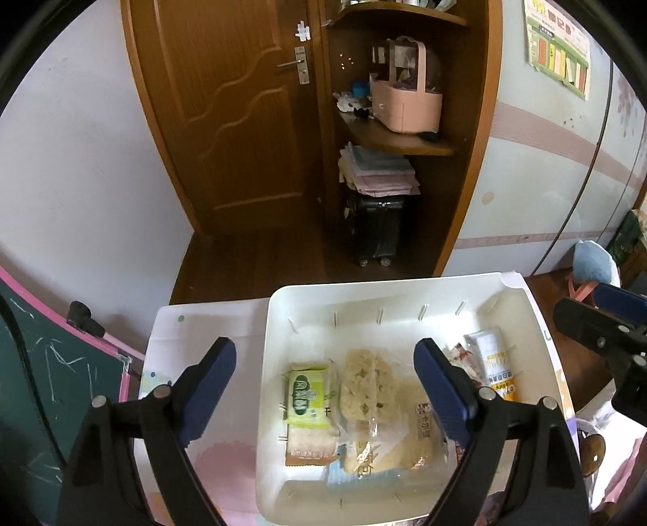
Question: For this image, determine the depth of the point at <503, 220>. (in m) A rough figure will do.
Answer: I'd say 0.75 meters.

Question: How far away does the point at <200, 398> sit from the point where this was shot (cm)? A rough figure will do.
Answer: 7 centimeters.

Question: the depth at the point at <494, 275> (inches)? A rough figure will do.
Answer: It's about 10 inches away.

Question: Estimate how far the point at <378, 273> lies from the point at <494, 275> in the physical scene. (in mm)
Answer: About 955 millimeters apart.

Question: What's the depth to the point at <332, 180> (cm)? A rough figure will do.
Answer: Maybe 125 centimeters.

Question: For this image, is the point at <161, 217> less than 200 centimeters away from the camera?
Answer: yep

